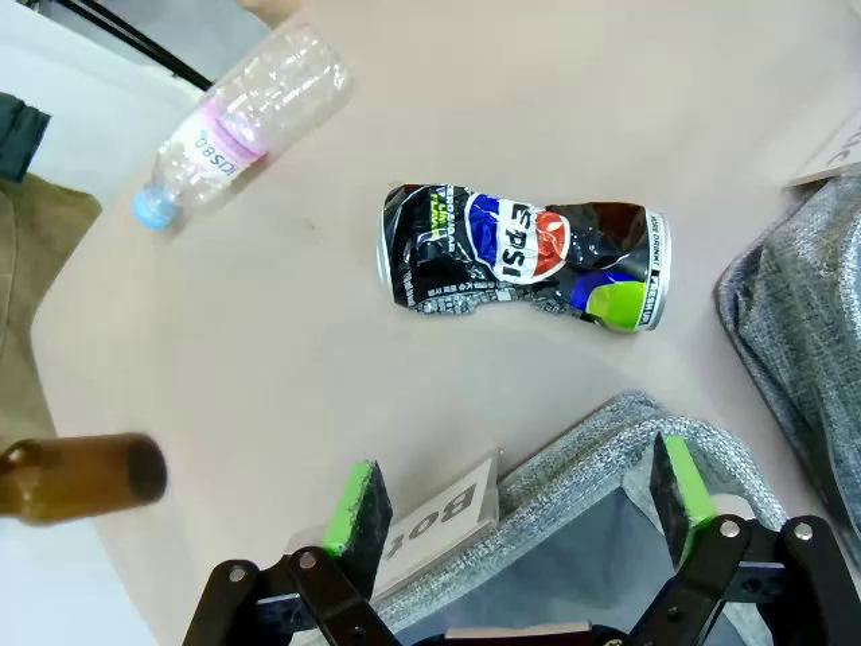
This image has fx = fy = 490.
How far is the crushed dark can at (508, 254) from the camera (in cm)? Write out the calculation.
True span ≈ 12.4 cm
Edges: (378, 243), (669, 269)
Apparent span = √((669 - 378)² + (269 - 243)²) = 292 px
Distance from the camera = focal length × true span / apparent span = 490 × 12.4 / 292 = 20.8 cm
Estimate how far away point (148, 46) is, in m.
0.962
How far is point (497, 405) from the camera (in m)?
0.244
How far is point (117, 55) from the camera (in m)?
0.964
